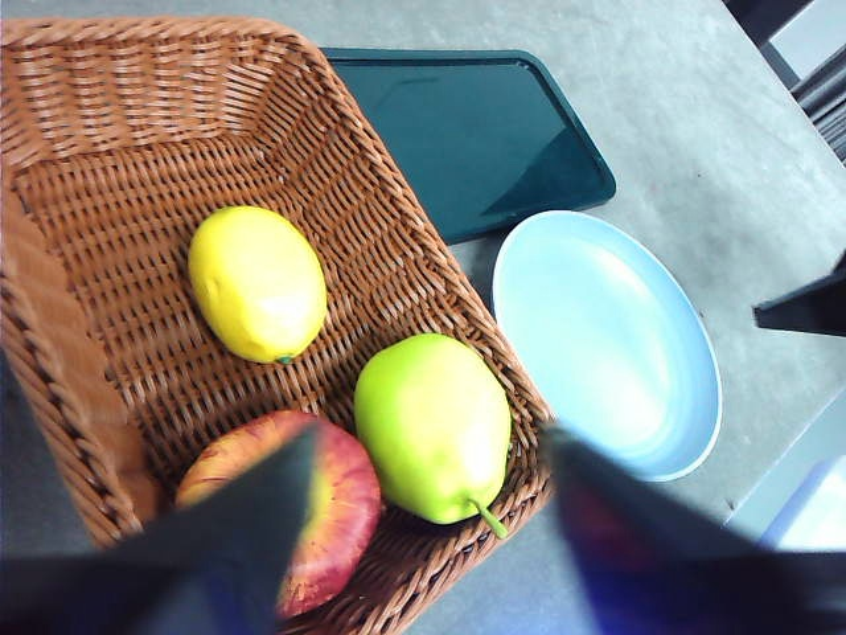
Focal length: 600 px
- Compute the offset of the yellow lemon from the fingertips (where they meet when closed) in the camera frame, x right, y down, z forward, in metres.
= (-0.075, -0.045, 0.133)
